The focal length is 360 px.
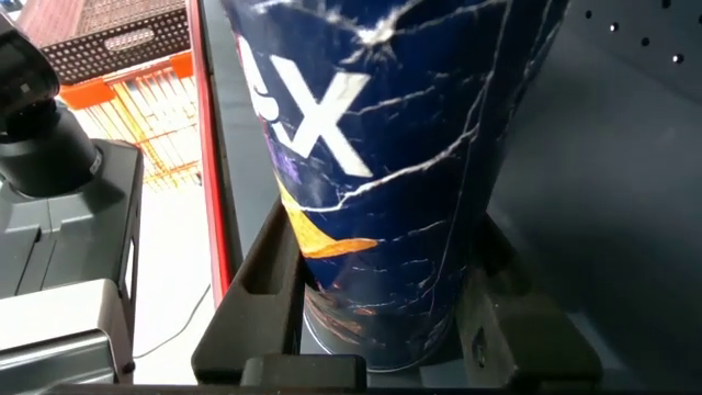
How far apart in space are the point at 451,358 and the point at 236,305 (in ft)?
0.326

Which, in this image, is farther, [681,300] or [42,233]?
[42,233]

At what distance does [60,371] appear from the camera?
0.294m

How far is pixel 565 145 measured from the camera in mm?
214

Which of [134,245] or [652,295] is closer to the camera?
[652,295]

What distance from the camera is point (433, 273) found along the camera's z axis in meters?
0.084

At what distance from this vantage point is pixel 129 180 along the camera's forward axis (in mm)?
407

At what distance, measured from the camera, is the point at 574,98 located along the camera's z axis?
0.237 m

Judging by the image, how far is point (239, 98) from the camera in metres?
0.280

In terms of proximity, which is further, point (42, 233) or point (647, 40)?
point (42, 233)

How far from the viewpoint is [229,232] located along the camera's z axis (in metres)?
0.206

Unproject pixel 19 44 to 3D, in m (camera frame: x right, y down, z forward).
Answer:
(-0.285, -0.132, 0.309)

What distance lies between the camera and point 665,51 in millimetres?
217

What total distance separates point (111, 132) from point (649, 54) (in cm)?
76.0

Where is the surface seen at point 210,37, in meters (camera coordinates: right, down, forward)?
(-0.135, -0.154, 0.348)

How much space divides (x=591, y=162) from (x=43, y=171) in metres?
0.465

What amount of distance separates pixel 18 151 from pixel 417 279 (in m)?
0.418

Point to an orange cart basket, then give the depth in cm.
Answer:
(143, 110), 64.9 cm
